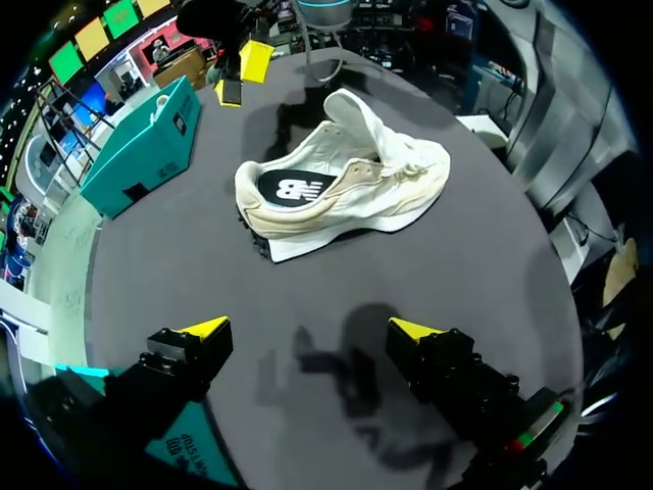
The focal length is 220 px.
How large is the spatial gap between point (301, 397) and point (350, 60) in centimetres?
90.8

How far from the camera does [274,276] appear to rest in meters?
0.263

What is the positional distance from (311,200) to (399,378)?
0.220 meters

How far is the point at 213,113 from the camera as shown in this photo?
1.624 feet

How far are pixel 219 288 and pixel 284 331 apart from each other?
0.107m

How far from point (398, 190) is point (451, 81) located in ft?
10.048

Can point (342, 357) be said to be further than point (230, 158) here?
No

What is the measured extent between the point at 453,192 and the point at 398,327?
10.91 inches

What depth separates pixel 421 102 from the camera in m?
0.390

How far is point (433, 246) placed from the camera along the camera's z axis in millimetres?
250

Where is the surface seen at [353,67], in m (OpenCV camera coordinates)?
(0.109, -0.567, 0.516)

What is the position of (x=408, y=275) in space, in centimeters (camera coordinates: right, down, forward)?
(10.6, 3.6, 24.1)

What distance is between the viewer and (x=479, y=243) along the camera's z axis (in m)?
0.240

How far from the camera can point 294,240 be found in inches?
9.82

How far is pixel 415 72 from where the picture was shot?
6.152ft

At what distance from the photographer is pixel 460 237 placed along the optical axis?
24.8 centimetres

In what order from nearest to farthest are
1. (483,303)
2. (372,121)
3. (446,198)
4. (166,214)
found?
1. (372,121)
2. (483,303)
3. (446,198)
4. (166,214)

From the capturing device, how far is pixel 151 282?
0.936 feet

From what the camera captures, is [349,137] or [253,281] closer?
[349,137]

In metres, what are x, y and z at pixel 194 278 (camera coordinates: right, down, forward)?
(-0.184, 0.050, 0.278)

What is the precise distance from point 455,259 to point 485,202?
12.5 centimetres

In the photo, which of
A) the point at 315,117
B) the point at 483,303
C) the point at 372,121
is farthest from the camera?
the point at 315,117

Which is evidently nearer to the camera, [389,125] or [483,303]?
[483,303]
